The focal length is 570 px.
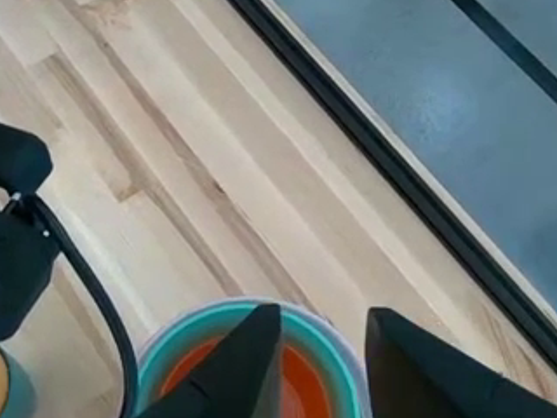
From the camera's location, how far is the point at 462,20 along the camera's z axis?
69.80 inches

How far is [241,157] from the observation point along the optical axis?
56.4cm

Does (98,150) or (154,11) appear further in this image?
(154,11)

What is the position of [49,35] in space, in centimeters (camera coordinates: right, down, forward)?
(-24.1, -18.2, 60.1)

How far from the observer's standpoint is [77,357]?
0.467m

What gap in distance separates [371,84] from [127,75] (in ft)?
3.765

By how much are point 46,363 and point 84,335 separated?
0.122 feet

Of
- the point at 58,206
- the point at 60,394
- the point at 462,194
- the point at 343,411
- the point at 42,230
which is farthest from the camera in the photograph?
the point at 462,194

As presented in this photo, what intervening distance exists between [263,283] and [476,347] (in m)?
0.200

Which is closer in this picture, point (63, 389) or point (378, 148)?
point (63, 389)

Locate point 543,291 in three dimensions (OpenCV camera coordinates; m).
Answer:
(0.662, 0.207, 1.417)

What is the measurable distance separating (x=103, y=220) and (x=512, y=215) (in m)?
1.250

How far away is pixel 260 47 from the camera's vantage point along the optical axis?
0.623m

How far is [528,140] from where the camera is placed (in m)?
1.607

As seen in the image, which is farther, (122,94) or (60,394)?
(122,94)

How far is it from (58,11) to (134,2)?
8.2 centimetres

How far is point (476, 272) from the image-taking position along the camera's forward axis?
1.746 feet

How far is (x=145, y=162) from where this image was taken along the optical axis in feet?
1.807

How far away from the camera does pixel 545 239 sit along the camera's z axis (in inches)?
58.27

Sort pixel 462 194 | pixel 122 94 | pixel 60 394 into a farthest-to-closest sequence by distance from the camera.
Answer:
pixel 462 194, pixel 122 94, pixel 60 394

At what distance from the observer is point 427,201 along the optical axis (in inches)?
21.81

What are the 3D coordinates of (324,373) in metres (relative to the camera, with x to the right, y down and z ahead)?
(0.032, 0.114, 0.389)

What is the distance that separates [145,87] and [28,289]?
1.240ft
